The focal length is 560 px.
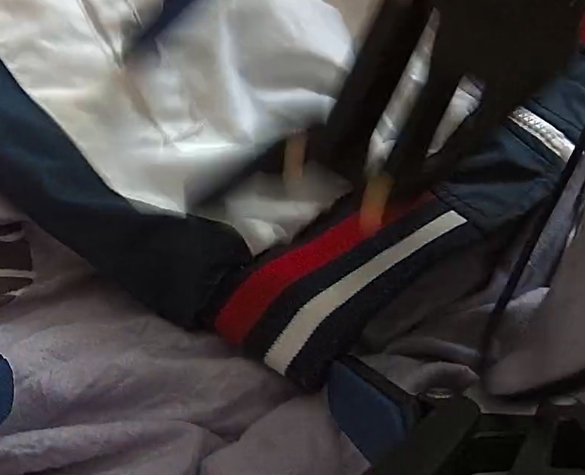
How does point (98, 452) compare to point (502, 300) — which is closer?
point (98, 452)

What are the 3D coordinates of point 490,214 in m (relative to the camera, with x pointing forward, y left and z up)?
(0.232, -0.086, 0.009)

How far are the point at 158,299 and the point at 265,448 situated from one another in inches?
2.57

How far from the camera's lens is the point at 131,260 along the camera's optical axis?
185 millimetres

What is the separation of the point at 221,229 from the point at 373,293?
0.058 metres

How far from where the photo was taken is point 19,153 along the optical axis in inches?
6.92

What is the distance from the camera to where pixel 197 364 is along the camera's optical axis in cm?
19.2

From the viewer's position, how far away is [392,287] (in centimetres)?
20.2

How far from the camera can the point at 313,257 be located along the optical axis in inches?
7.91

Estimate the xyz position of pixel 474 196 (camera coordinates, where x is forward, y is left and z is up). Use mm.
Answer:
(236, -80, 17)

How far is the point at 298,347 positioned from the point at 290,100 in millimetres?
94

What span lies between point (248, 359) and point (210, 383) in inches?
0.65

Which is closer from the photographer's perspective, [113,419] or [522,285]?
[113,419]

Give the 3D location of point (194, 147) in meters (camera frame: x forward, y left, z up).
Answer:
(0.200, 0.035, 0.033)

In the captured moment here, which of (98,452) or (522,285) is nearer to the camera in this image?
(98,452)

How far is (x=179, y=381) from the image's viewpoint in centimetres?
18.8

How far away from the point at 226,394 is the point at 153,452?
0.109 feet

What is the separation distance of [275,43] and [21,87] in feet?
0.328

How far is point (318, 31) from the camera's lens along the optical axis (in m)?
0.223

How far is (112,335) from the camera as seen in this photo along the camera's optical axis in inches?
7.28

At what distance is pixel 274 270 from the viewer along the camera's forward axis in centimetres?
19.7
